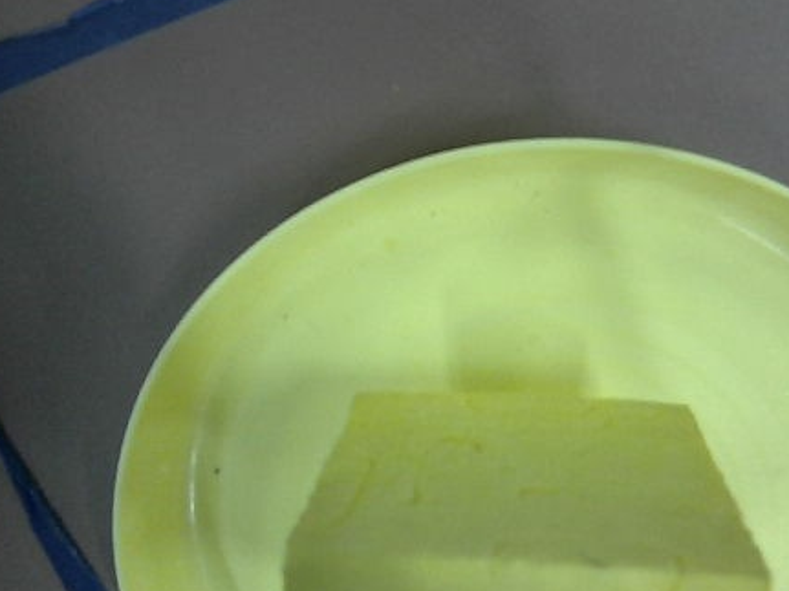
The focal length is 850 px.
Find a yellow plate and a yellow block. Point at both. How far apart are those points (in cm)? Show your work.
Yellow plate: pixel (681, 264), depth ≈ 18.4 cm
Yellow block: pixel (524, 577), depth ≈ 11.1 cm
Difference in the image plane ≈ 5.9 cm
Depth difference = 18.4 - 11.1 = 7.3 cm
Distance = √(difference in the image plane² + depth difference²) = √(5.9² + 7.3²) = 9.4 cm
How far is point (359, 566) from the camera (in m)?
0.112
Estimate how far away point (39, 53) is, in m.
0.186
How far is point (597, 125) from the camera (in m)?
0.179
